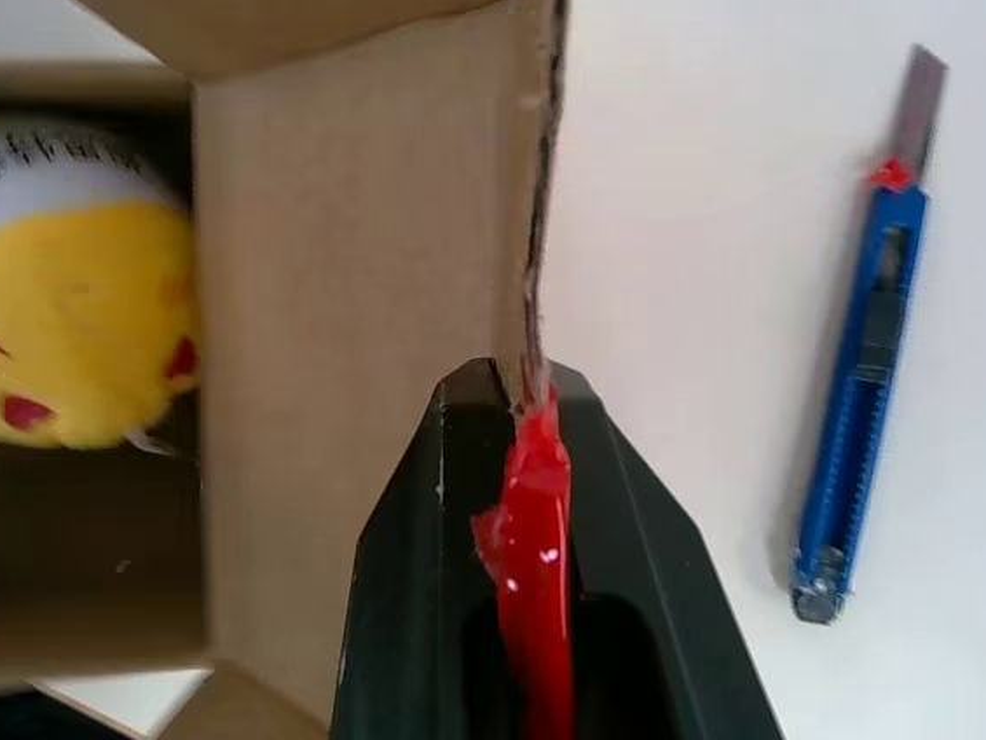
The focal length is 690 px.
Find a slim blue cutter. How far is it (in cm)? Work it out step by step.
Location: (866, 362)
Edges: (810, 621), (928, 52)
Size in pixels = √((928 − 810)² + (621 − 52)²) = 581 px
Actual size ≈ 17.1 cm
Depth = focal length × actual size ÷ size in pixels = 690 × 17.1 ÷ 581 = 20.3 cm
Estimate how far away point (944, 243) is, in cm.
20.1
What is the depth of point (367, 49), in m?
0.124
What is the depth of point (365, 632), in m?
0.057
